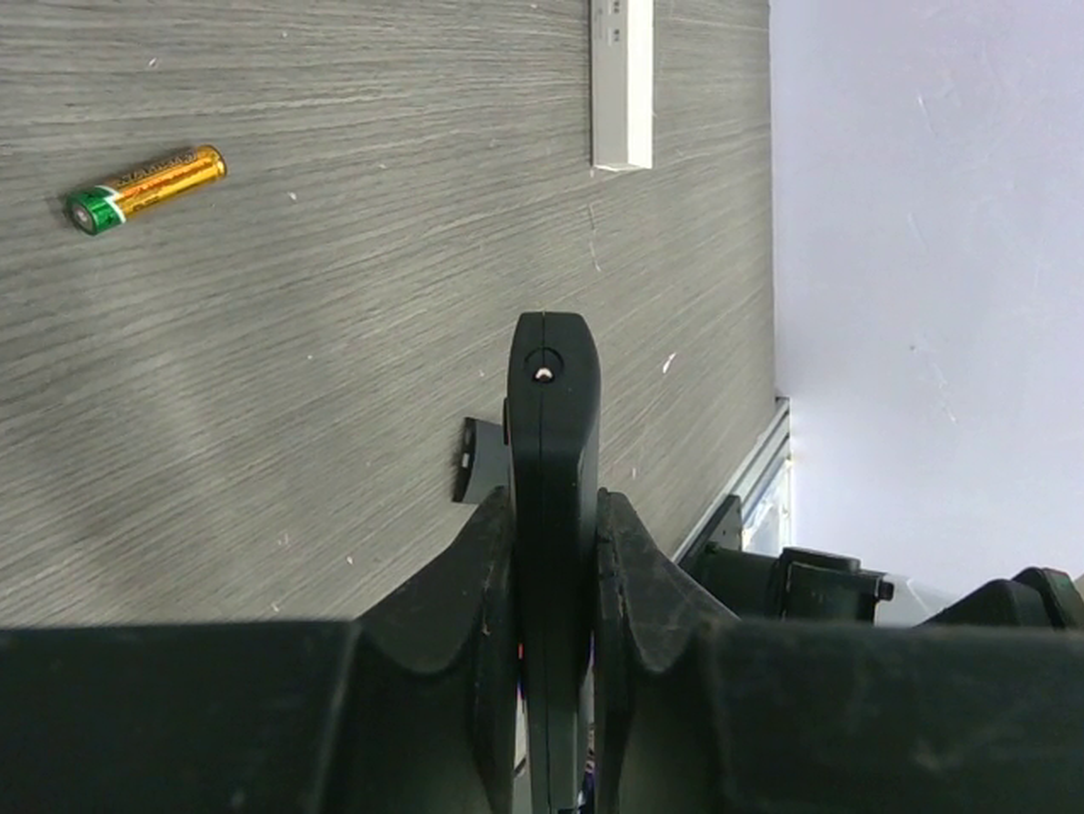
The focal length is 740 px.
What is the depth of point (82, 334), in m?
0.188
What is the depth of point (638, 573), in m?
0.096
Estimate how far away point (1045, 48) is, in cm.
60.8
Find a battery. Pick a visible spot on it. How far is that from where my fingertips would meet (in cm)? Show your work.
Where the fingertips would meet: pixel (549, 501), depth ~ 14.9 cm
Battery: pixel (106, 203), depth ~ 18.1 cm
Ahead = object depth - fingertip depth = 18.1 - 14.9 = 3.2 cm
Right of the fingertips ~ -11.1 cm
Down from the fingertips ~ -7.0 cm
Straight-line distance = sqrt(ahead**2 + right**2 + down**2) = sqrt(3.2**2 + (-11.1)**2 + (-7.0)**2) = 13.5 cm
